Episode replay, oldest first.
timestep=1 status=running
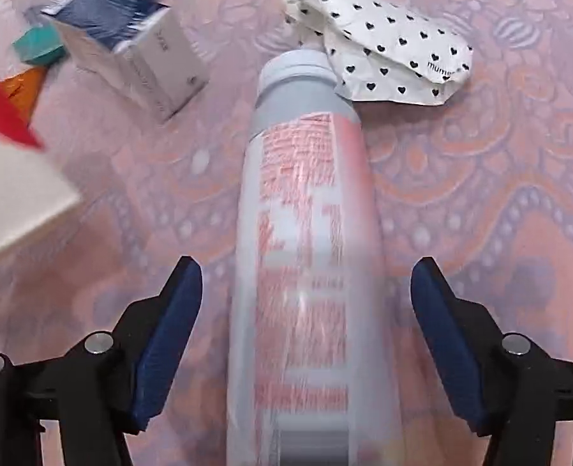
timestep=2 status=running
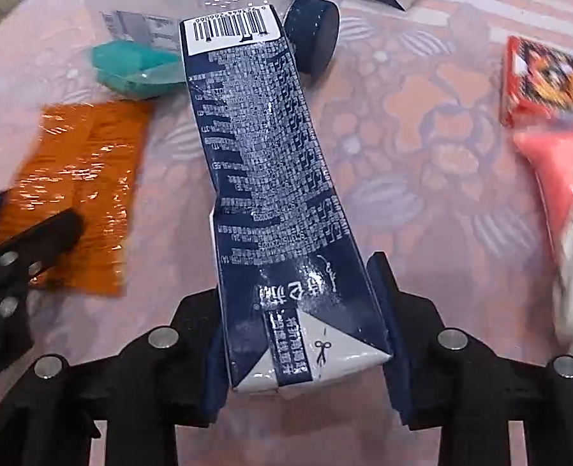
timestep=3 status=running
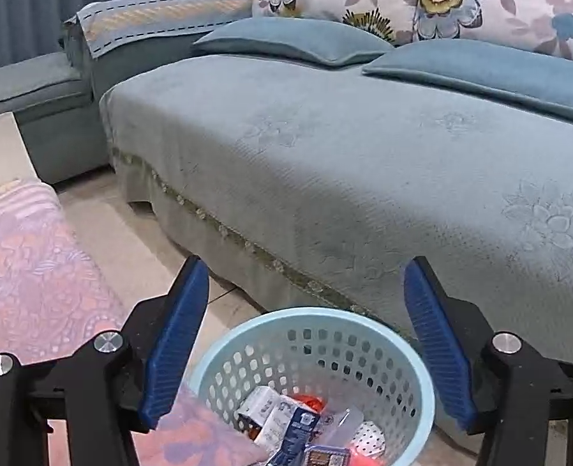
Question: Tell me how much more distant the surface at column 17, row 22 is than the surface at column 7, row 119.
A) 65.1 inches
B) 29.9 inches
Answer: B

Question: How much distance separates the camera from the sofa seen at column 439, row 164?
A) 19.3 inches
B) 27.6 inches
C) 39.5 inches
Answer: A

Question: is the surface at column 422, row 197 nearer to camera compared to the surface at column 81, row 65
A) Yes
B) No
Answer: A

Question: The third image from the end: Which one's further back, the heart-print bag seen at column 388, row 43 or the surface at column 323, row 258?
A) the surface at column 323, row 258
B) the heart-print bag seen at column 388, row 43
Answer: B

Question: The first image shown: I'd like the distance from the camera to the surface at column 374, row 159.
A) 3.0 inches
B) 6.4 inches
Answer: B

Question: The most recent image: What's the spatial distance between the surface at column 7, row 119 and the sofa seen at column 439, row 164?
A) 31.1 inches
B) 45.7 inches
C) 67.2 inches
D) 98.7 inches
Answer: B

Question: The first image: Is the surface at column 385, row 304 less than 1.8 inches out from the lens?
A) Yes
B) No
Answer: B

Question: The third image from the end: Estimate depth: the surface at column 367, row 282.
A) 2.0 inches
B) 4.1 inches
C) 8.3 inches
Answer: B

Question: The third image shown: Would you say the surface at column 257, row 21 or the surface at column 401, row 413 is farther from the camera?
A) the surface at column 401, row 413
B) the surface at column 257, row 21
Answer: B

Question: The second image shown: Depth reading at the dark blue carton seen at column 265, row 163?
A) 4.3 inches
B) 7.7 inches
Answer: A

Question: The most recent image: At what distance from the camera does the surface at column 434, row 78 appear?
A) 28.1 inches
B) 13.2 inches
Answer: A

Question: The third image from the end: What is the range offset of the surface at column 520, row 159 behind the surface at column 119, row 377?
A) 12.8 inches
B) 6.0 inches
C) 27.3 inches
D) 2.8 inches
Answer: D

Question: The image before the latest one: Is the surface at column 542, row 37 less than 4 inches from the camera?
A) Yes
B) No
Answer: B

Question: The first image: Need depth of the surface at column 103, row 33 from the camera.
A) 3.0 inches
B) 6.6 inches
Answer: B

